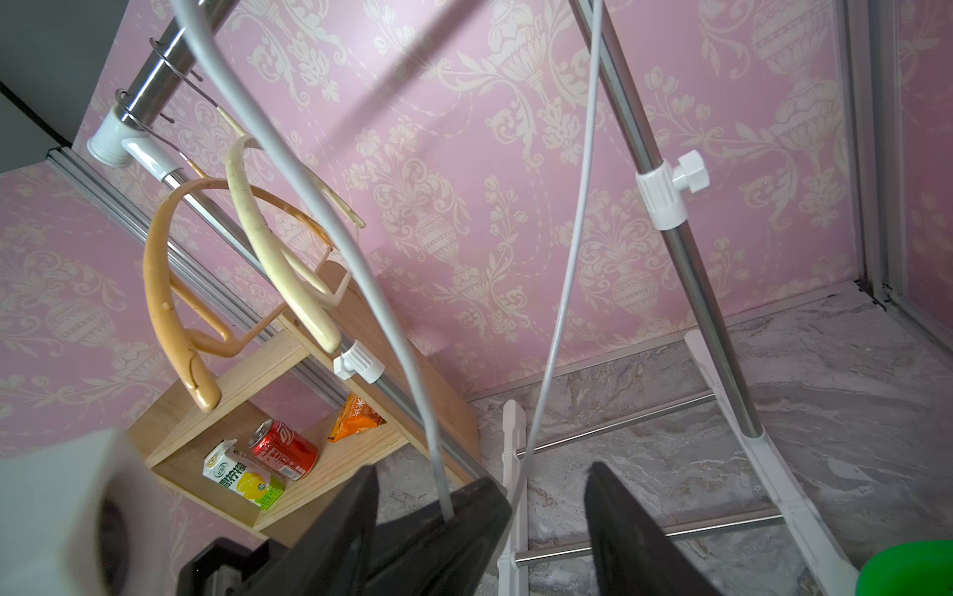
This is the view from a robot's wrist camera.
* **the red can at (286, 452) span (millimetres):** 120
